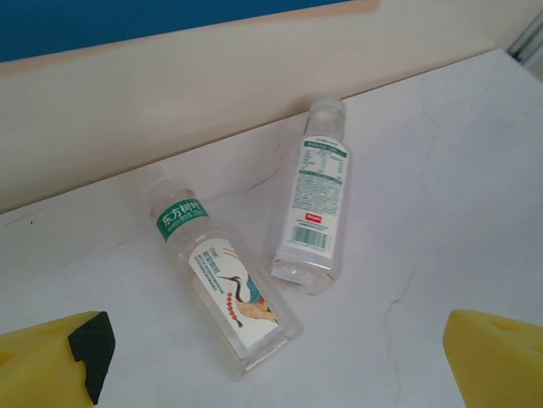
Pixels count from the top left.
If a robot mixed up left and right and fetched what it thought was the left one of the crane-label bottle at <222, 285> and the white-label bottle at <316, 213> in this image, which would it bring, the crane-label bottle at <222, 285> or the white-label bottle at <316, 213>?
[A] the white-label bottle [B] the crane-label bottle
[A] the white-label bottle
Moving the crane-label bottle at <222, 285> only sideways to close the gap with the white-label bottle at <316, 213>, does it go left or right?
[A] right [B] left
[A] right
